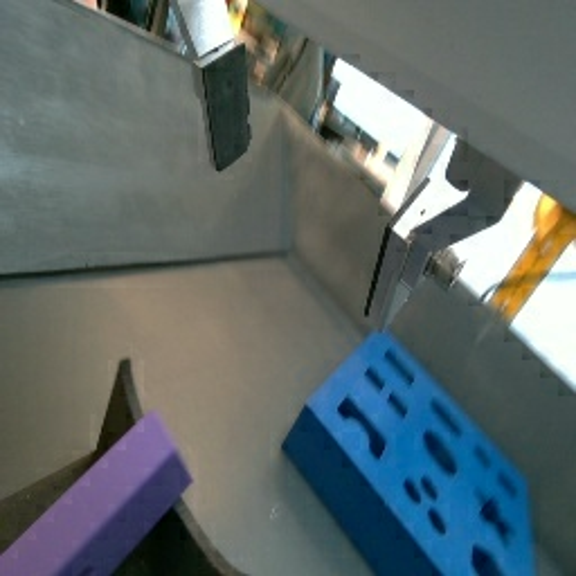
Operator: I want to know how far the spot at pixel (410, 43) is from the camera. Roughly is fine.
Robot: It's 6 cm away.
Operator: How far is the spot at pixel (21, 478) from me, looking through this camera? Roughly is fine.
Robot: 22 cm from the camera.
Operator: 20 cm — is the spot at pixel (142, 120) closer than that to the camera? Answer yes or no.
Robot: No
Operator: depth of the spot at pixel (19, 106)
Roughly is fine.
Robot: It's roughly 31 cm from the lens.
